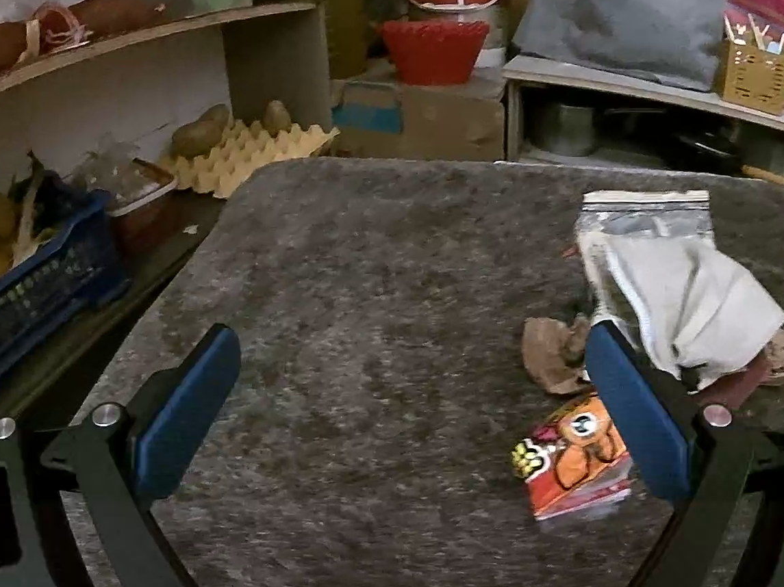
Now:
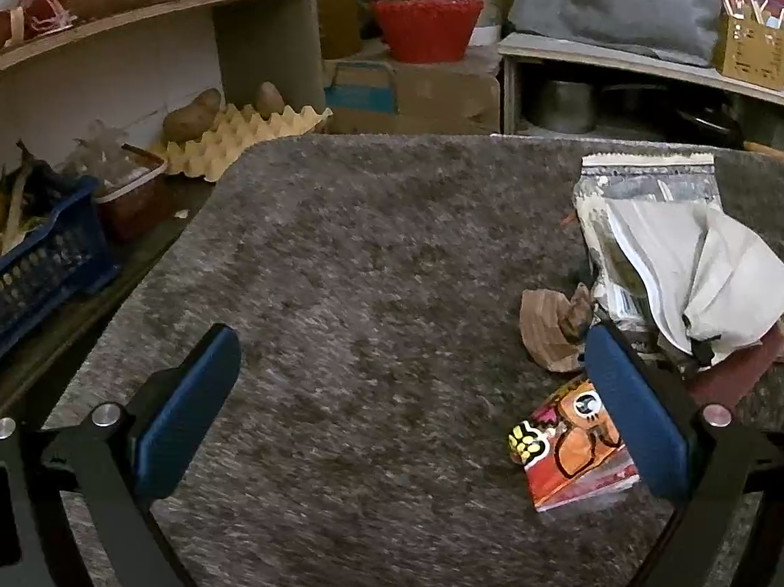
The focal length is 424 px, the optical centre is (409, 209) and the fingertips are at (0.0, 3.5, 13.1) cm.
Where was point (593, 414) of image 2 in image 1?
[588, 433]
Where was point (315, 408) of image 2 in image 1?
[331, 425]
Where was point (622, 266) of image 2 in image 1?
[617, 298]
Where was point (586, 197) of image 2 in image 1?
[587, 232]
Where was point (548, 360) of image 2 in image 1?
[548, 383]
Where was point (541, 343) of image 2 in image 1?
[542, 367]
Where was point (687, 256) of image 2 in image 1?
[678, 290]
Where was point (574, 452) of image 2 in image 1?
[570, 467]
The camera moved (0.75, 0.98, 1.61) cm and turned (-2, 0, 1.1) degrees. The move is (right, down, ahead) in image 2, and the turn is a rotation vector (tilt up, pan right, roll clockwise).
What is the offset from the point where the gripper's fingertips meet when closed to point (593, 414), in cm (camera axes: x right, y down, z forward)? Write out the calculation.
Same point in image 1: (588, 433)
Lens distortion: too large to triangulate
Depth by eye ≈ 14.2 cm
Right of the camera ≈ 7.2 cm
Down from the camera ≈ 8.1 cm
Offset = (right, down, depth) - fingertips = (7.2, 8.1, 14.2) - (0.0, 3.5, 13.1) = (7.2, 4.6, 1.1) cm
Between the fingers? no
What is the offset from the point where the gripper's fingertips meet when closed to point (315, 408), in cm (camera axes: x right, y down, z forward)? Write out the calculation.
Same point in image 1: (331, 425)
Lens distortion: noticeable, but triangulation still works here
Without the rotation = (331, 425) rotated by (2, 0, -1.1) degrees = (336, 408)
Parallax in x = 336 - 315 = 21 px
Pixels from centre = 336 - 409 = -73 px
Depth = (focal length * move right - pixels from centre * move ahead) / parallax = (424 * 0.75 - (-73) * 1.61) / 21 = (318 - (-117.53)) / 21 = 435.53 / 21 = 20.7 cm
Right of the camera ≈ -5.1 cm
Down from the camera ≈ 10.7 cm
Offset = (right, down, depth) - fingertips = (-5.1, 10.7, 20.7) - (0.0, 3.5, 13.1) = (-5.1, 7.2, 7.6) cm
Between the fingers? no
